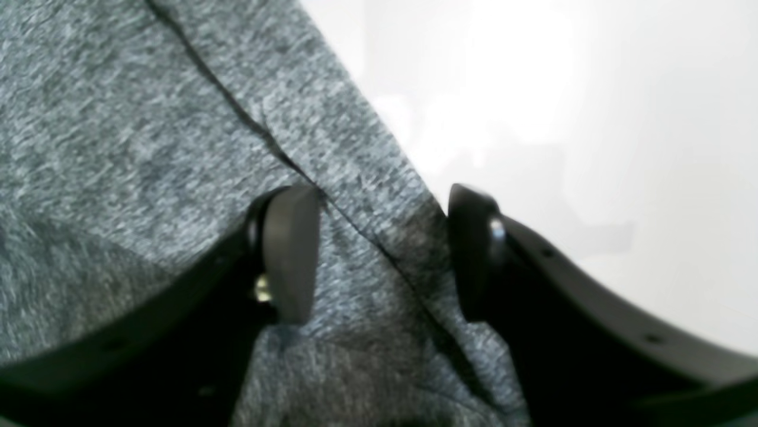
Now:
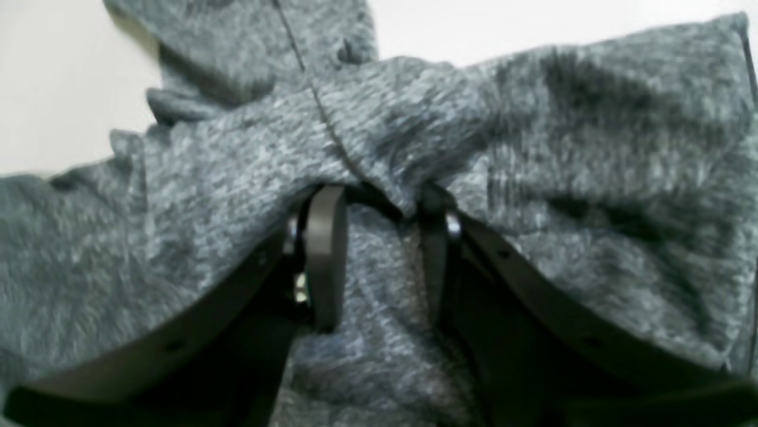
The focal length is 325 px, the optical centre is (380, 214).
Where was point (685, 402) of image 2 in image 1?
on the gripper
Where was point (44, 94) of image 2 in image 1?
out of view
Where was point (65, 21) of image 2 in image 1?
out of view
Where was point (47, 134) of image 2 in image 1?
out of view
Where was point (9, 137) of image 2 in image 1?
out of view
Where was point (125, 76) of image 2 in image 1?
out of view
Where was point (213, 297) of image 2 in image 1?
on the gripper
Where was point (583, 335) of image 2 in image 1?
on the gripper
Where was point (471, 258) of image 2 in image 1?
on the gripper
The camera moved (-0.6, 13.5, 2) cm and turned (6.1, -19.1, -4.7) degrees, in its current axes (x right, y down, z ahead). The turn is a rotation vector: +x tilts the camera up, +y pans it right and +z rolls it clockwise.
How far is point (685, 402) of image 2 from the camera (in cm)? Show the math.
Same point in image 1: it moves with the camera, so can't triangulate
Estimated depth ≈ 3.9 cm
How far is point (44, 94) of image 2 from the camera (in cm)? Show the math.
Same point in image 1: out of view, so can't triangulate
Estimated depth ≈ 16.4 cm
